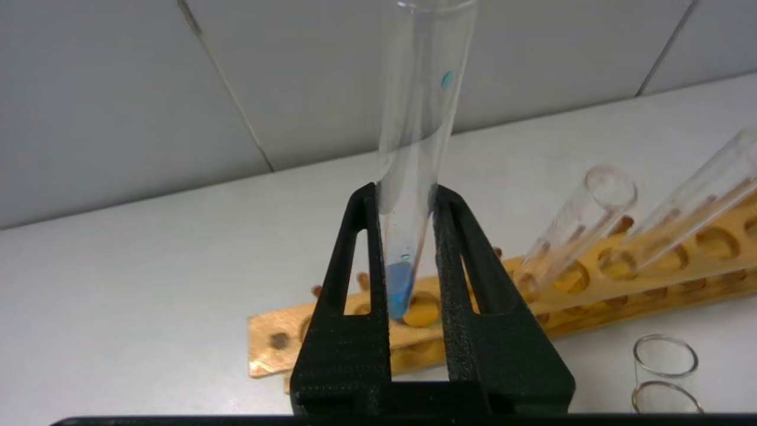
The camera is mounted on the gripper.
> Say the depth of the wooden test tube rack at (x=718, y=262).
21.5 cm, roughly.
